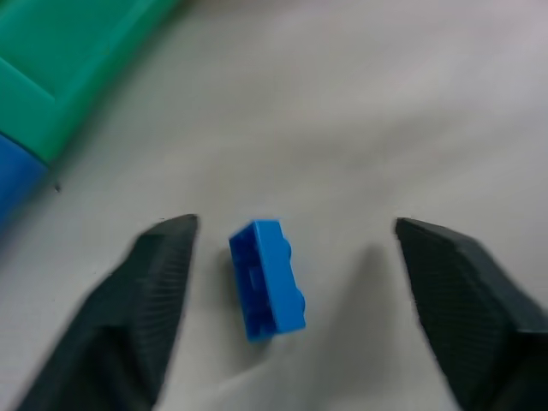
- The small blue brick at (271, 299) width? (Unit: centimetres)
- 1.7 centimetres
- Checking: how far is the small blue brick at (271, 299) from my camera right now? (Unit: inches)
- 3.6 inches
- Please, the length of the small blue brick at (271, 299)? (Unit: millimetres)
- 32 millimetres
